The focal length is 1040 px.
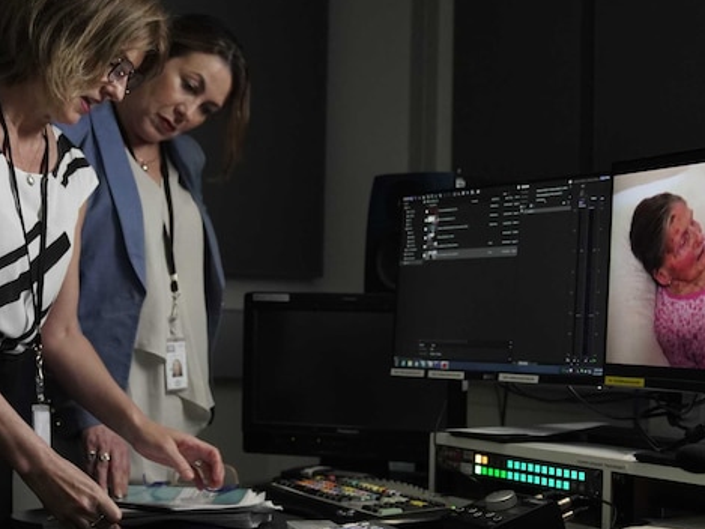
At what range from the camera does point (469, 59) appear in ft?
10.6

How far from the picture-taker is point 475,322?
1.89m

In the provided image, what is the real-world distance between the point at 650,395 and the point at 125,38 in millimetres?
1017

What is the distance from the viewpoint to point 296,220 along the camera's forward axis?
11.1 feet

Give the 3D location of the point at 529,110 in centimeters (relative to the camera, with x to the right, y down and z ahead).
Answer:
(50, -43, 293)

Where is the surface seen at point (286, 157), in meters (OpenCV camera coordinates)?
(-0.21, -0.35, 3.37)

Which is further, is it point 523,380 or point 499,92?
point 499,92

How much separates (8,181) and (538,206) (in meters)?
0.87

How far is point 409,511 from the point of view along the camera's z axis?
5.10 feet

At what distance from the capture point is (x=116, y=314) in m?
2.09

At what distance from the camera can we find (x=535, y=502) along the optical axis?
1446 mm

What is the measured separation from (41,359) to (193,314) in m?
0.64

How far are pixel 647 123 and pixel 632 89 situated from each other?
111 mm

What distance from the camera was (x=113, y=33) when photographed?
1.53 metres

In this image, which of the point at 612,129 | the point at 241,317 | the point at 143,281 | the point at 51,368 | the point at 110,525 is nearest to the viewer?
the point at 110,525

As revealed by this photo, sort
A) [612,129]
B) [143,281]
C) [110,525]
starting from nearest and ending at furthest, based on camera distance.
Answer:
[110,525] < [143,281] < [612,129]

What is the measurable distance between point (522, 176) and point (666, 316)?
4.62ft

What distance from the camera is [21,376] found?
5.15 ft

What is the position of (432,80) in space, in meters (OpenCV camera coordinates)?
(0.25, -0.58, 3.31)

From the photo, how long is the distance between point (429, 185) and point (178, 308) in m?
0.65

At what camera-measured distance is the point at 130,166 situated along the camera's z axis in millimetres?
2177

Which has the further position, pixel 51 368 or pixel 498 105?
pixel 498 105

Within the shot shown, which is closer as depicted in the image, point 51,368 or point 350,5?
point 51,368
